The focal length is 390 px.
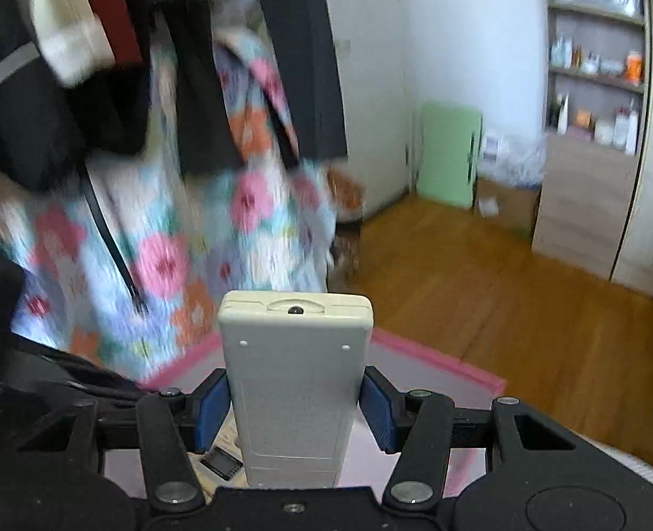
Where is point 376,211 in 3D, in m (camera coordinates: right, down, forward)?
(0.284, -0.307, 2.248)

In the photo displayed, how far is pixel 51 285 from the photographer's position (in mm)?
687

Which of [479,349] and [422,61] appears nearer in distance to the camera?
[479,349]

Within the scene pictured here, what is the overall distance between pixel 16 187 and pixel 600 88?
2154 mm

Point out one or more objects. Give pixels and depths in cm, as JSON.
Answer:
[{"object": "white remote control", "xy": [296, 376], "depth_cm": 11.8}, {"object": "floral quilt", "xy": [170, 259], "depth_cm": 83.9}]

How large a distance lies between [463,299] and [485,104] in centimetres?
112.4

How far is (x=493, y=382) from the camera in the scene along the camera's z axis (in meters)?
0.242

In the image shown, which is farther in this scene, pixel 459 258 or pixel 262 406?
pixel 459 258

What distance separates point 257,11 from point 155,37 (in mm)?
283

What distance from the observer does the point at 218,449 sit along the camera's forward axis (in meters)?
0.295

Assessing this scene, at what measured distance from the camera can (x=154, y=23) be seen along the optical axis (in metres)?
0.746

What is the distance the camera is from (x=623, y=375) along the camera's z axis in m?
1.116

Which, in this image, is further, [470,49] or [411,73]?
[411,73]

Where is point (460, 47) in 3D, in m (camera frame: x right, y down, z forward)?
(0.747, -1.182, 1.849)

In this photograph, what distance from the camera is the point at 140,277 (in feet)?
2.694

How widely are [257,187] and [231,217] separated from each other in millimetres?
112

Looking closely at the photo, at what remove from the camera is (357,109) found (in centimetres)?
184.7

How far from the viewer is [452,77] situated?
1.973 m
